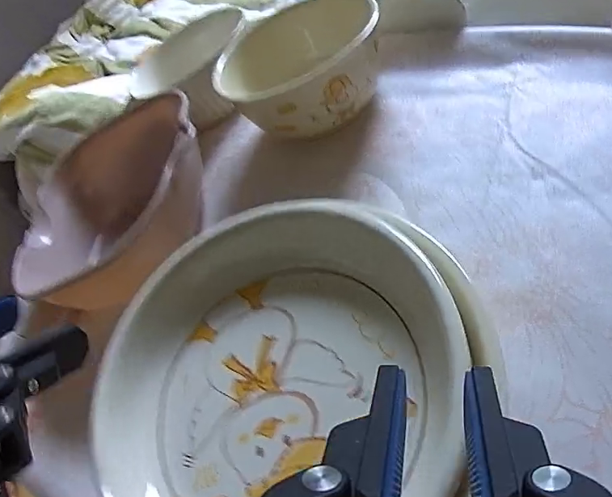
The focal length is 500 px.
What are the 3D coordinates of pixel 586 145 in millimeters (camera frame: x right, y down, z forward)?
(141, -55, 221)

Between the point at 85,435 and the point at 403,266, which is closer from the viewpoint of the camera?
the point at 403,266

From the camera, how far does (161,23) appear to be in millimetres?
976

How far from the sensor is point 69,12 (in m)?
1.133

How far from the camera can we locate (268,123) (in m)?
0.292

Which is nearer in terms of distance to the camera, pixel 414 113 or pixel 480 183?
pixel 480 183

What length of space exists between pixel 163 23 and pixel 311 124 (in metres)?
0.864

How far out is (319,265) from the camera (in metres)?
0.219

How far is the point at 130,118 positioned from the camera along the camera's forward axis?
33.9cm

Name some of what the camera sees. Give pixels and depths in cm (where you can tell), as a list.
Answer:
- white bowl [183,62]: 41.2 cm
- cream duck plate [284,393]: 20.0 cm
- cream duck bowl [301,70]
- pink heart-shaped bowl [107,208]: 37.4 cm

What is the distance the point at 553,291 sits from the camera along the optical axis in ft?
0.622

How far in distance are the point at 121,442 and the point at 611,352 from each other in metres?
0.215

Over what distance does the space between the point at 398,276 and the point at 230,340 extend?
88mm

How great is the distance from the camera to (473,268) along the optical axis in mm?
214

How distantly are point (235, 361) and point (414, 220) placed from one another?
4.38 inches

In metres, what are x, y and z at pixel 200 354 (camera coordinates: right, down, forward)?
(-0.052, 0.049, 0.230)

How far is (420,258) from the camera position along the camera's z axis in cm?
17.2

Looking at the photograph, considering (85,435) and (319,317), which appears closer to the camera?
(319,317)
